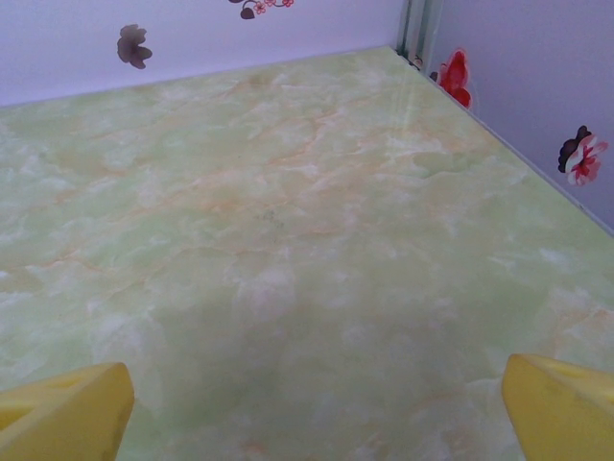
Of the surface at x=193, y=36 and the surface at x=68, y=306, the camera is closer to the surface at x=68, y=306.
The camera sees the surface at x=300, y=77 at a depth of 0.37 m.
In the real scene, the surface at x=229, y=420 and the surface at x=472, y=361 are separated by 0.11 m, point to point.
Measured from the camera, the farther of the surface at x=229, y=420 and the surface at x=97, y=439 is the surface at x=229, y=420.
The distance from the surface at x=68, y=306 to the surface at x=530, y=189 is 0.29 m.
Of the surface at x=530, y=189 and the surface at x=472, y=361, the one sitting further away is the surface at x=530, y=189.
